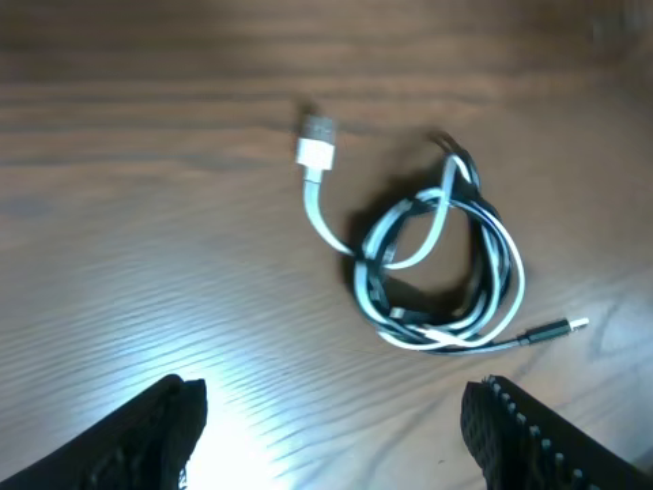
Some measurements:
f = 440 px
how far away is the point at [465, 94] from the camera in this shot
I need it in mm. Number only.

287

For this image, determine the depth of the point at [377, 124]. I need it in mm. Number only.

262

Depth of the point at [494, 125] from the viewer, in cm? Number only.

29.9

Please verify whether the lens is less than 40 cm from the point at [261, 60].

Yes

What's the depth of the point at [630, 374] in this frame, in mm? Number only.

393

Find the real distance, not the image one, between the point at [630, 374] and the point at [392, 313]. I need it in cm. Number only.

28.4

